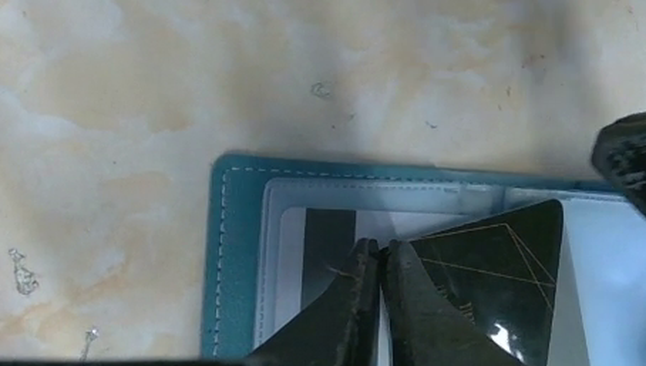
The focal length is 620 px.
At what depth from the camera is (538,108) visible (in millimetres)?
167

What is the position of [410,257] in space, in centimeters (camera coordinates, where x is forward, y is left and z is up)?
(12.8, -1.9, -1.5)

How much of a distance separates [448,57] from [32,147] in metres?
0.101

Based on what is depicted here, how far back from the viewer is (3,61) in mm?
136

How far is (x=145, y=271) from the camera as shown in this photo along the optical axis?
0.148 m

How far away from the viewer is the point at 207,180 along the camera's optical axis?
0.149 metres

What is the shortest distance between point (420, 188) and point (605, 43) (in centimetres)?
7.0

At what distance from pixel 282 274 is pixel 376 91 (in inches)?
2.02

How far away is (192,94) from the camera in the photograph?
0.479 ft

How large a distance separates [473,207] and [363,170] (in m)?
0.033

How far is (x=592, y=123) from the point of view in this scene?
172 mm

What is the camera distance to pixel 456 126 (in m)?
0.162

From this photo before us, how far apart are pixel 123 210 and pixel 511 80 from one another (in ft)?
0.344

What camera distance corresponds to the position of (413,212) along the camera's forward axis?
16.1cm

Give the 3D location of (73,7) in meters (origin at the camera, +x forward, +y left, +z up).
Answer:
(0.138, 0.054, 0.038)

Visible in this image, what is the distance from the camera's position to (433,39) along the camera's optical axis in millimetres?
158

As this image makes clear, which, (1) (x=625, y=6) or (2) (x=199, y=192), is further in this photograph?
(1) (x=625, y=6)

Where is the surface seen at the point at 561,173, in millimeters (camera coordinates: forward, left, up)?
(171, -69, 3)

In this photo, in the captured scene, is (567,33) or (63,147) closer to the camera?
(63,147)

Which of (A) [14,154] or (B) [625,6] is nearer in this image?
(A) [14,154]
